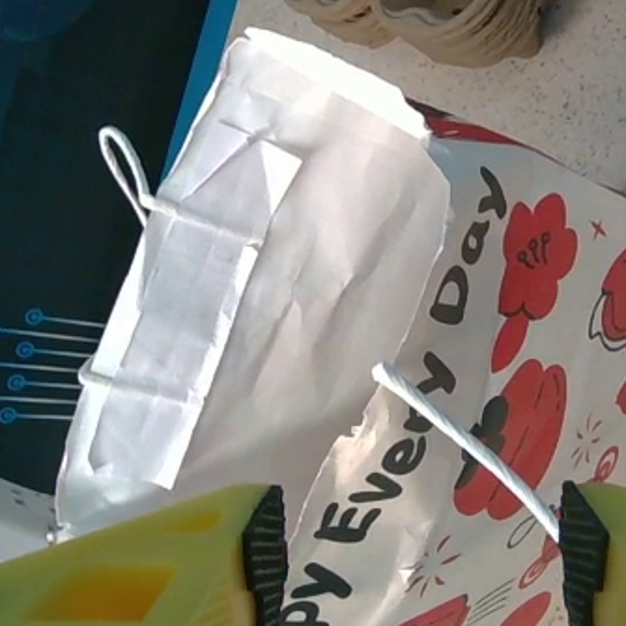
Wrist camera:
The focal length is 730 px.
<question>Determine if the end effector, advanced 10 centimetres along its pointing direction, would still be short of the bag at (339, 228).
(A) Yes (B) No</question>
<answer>A</answer>
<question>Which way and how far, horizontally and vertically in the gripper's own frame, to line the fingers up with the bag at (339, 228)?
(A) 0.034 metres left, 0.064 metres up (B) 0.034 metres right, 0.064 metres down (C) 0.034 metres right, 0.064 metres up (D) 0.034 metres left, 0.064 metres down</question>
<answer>D</answer>
